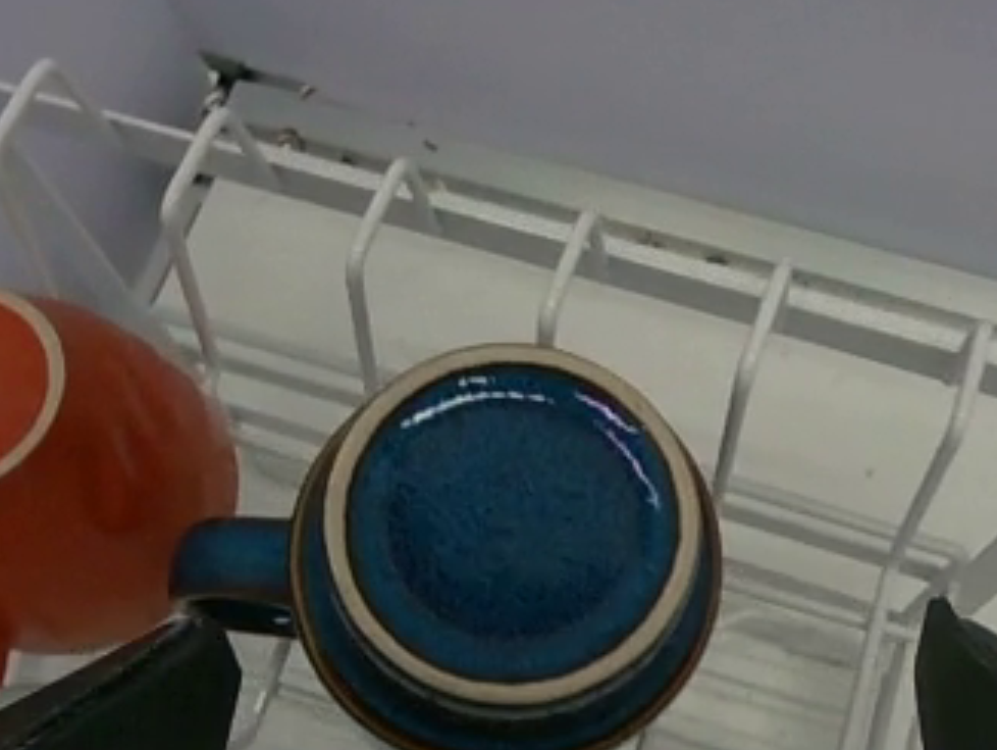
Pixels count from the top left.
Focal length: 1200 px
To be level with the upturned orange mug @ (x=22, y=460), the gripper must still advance 5 cm.
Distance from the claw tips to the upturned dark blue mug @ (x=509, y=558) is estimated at 2 cm.
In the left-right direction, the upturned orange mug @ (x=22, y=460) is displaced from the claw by 9 cm left.
